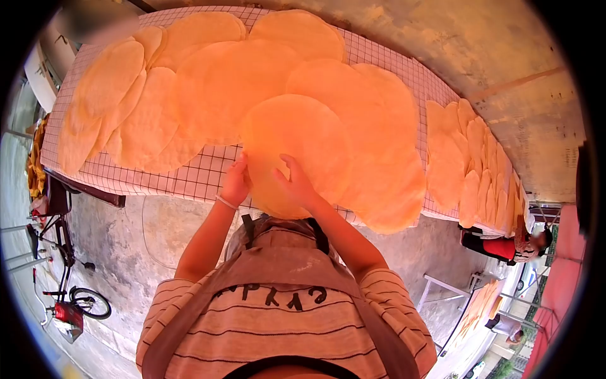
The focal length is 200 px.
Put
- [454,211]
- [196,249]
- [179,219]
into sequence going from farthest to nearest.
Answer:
[179,219] > [454,211] > [196,249]

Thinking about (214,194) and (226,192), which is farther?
(214,194)

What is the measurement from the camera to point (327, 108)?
0.57 metres

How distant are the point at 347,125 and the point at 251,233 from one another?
43.8 cm

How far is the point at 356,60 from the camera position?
63.1cm

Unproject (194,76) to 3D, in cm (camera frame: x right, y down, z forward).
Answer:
(-32.8, -37.1, 48.4)

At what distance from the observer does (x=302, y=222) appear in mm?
575

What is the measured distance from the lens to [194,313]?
18.3 centimetres

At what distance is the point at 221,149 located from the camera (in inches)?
21.02

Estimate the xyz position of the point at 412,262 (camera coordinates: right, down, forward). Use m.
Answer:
(1.243, 0.759, 1.699)

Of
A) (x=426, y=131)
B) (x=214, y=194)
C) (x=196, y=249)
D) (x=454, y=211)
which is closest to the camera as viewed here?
(x=196, y=249)

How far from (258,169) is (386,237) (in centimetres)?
138.5

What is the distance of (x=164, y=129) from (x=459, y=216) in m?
1.44

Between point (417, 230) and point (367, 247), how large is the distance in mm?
1641

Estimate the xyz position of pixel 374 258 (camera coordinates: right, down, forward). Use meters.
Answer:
(0.172, 0.147, 0.381)

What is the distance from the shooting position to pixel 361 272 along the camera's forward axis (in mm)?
398

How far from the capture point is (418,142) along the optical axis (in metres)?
0.68

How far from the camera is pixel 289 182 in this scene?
0.41 metres

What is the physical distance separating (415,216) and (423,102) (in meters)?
0.52

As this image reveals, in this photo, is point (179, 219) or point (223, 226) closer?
point (223, 226)

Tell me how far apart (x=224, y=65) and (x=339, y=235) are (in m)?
0.60

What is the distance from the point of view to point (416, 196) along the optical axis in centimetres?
67.1

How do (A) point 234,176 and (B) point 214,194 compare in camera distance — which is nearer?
(A) point 234,176
